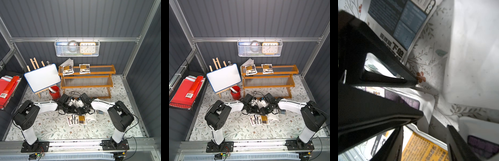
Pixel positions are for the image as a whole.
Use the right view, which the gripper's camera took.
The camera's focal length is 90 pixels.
Relative to the gripper's current aim, how far over and up or down is the blue-label pouch located at (398,28)?
left 0.036 meters; up 0.091 meters
How far ahead of the fingertips is the blue-label pouch located at (398,28), measured along the gripper's pointing direction?
0.067 meters
